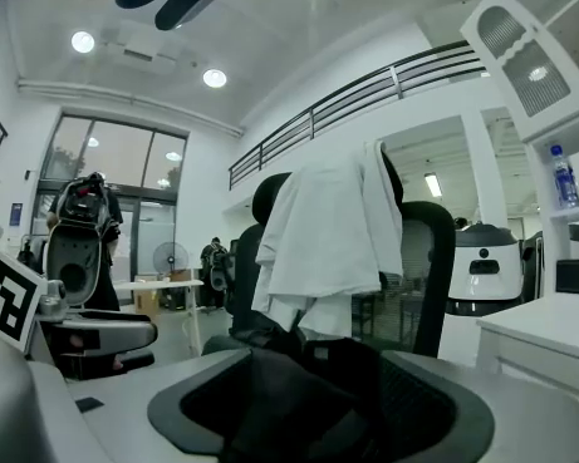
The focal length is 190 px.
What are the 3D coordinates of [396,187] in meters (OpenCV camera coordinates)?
(0.191, -0.085, 0.313)

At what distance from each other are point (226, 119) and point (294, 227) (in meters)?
6.214

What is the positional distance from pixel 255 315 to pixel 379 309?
0.286 metres

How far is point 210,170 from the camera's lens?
507.1 cm

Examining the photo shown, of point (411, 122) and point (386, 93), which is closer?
point (411, 122)

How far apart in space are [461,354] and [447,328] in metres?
0.183

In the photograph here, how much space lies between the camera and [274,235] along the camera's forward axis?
1.115ft

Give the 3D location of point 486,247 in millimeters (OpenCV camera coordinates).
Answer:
(1042, 47, 699)

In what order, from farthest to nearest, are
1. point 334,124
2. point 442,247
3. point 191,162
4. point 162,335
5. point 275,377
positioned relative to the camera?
1. point 191,162
2. point 334,124
3. point 162,335
4. point 442,247
5. point 275,377

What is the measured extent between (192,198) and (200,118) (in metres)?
2.225

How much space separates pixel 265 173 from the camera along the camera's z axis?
3.812m

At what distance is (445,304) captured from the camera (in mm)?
238

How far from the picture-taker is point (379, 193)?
0.961 feet

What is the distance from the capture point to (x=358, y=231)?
259 millimetres

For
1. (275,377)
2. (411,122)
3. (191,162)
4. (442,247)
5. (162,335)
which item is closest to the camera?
(275,377)

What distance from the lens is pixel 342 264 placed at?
0.817 feet

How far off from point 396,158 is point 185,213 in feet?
15.483

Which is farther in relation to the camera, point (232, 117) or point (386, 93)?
point (232, 117)

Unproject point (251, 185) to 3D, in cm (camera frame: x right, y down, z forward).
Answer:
(-82.9, -102.1, 419.2)

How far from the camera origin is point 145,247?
396.1 cm

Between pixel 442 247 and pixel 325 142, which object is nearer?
pixel 442 247

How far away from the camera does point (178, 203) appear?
446.4 cm

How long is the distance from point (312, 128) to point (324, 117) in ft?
0.952
